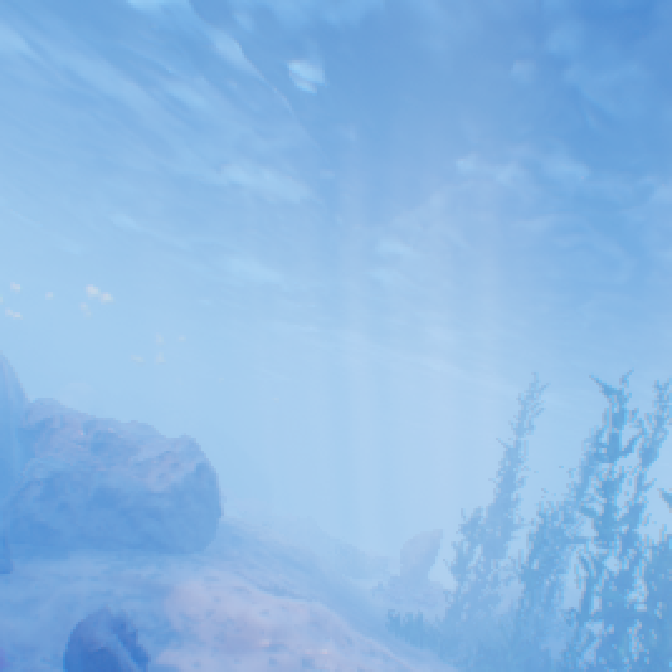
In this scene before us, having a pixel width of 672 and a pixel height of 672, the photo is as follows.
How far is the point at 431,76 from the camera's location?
62.4 ft

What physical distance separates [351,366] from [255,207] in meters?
30.6

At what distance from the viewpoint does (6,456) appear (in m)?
21.1

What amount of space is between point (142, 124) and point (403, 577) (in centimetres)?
1768

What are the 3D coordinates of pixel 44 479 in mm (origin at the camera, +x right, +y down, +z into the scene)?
(-6781, 3427, 18343)

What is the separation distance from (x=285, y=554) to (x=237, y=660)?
9.20 metres

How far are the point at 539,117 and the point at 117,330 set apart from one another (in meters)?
64.6

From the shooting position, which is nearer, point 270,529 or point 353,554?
point 270,529

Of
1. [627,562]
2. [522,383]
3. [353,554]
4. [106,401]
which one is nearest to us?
[627,562]

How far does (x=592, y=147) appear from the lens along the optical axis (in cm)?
1995

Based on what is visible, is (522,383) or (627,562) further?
(522,383)

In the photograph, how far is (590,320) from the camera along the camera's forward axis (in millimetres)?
33177

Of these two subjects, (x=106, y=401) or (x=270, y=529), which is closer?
(x=270, y=529)

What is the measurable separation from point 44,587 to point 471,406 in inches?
2005

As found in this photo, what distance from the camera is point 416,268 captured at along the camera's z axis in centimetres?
3281

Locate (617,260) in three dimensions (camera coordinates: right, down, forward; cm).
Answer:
(891, -216, 2621)

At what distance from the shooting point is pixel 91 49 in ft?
73.5

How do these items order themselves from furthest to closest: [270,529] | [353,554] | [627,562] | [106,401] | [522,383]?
1. [106,401]
2. [522,383]
3. [353,554]
4. [270,529]
5. [627,562]

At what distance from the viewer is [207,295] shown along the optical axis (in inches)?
1956

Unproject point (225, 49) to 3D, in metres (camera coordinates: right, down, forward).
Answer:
(-2.64, -6.59, 20.42)

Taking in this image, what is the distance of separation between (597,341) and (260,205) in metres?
15.9

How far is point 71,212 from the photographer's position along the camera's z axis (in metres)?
39.4

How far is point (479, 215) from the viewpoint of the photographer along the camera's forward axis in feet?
84.8
